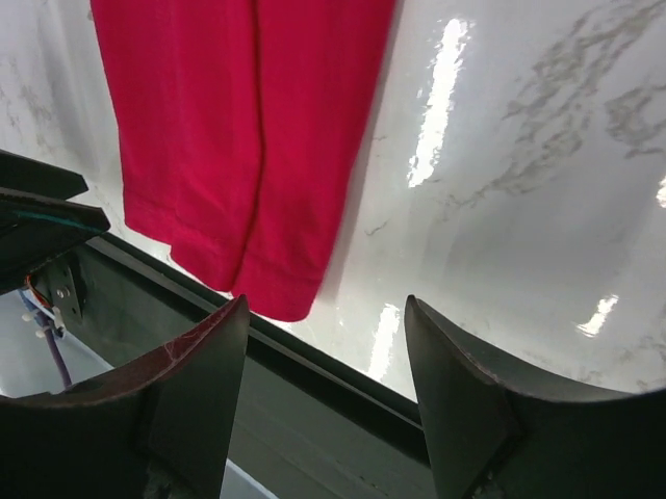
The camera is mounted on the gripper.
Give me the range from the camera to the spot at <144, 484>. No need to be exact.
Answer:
Somewhere near 7 centimeters.
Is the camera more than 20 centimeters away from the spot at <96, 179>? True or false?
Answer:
True
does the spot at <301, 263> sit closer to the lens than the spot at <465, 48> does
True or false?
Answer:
False
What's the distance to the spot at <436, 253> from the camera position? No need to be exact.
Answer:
About 15 centimeters.
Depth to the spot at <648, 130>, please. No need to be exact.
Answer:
Looks like 11 centimeters.
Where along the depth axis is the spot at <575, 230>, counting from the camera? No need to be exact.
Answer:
Looks like 12 centimeters.
